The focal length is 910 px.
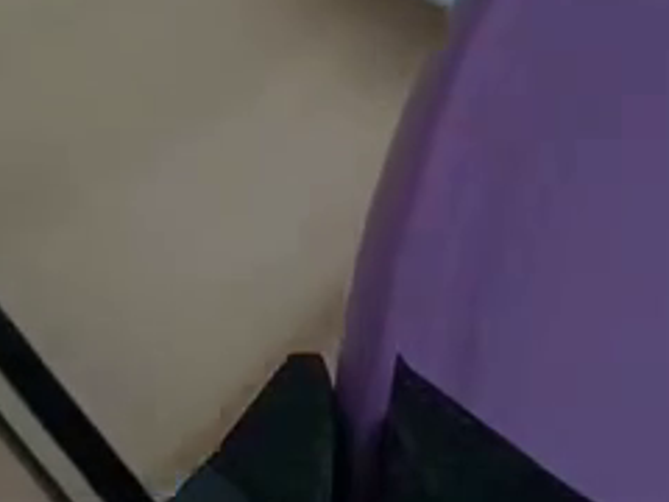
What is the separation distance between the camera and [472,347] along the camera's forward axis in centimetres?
12.2

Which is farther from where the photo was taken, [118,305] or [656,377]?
[118,305]

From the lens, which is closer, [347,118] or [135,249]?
[135,249]

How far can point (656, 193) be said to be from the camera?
137 mm

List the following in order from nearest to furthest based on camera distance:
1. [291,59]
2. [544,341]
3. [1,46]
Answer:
[544,341], [1,46], [291,59]

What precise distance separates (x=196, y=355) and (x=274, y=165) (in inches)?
3.13

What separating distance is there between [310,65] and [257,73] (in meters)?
0.027

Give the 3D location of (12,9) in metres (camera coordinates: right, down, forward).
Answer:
(-0.103, -0.077, 0.281)

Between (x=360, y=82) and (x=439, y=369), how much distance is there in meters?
0.265

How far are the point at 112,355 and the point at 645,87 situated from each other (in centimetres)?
19.2

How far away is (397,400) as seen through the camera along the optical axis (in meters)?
0.092

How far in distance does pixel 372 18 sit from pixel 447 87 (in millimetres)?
298

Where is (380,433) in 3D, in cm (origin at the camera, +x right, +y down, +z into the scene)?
(0.4, 1.8, 8.9)

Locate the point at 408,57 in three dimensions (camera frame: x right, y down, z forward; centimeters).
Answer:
(3.1, -8.3, 39.0)

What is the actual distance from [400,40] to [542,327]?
0.910 ft

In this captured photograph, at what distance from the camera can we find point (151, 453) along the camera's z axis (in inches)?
10.85

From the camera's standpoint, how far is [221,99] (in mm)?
324

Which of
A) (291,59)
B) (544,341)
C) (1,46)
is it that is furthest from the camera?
(291,59)

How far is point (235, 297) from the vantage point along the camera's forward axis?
30.8 cm

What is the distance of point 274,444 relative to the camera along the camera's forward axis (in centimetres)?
8.0

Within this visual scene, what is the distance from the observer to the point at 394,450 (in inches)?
3.28

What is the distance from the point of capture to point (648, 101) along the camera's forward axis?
131mm

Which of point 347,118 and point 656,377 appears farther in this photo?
point 347,118
